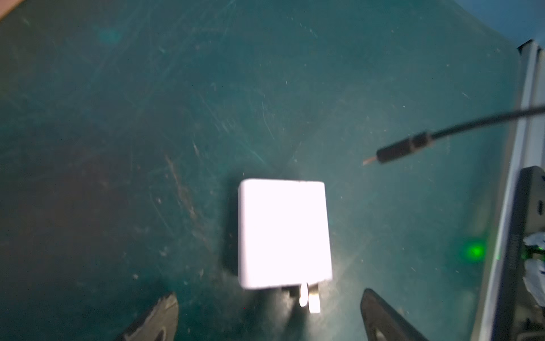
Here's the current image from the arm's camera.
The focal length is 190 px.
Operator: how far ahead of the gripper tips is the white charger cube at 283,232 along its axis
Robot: 0.5 in
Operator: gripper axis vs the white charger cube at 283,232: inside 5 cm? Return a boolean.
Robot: true
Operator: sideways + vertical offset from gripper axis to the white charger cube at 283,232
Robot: right: 0.3 in, then up: 0.9 in
